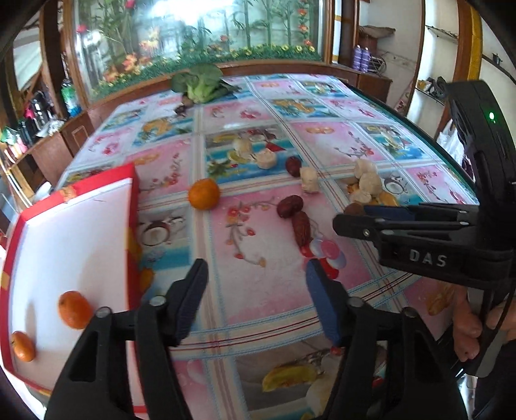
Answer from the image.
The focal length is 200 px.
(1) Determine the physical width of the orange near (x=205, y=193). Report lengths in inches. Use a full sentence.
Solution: The physical width of the orange near (x=205, y=193) comes out to 1.2 inches.
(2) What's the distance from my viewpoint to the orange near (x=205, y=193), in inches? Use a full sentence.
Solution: The orange near (x=205, y=193) has a depth from the camera of 6.8 inches.
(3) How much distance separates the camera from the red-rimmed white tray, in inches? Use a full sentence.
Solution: The red-rimmed white tray sits 6.4 inches from the camera.
